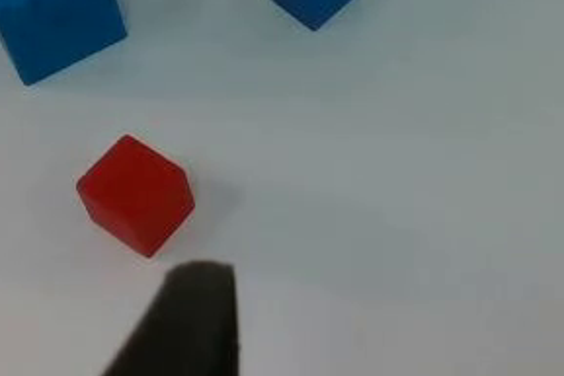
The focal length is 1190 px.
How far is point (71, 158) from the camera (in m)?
0.478
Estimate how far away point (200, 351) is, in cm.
9.5
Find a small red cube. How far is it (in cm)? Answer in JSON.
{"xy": [135, 191], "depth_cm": 43.3}
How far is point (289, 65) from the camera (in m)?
0.498
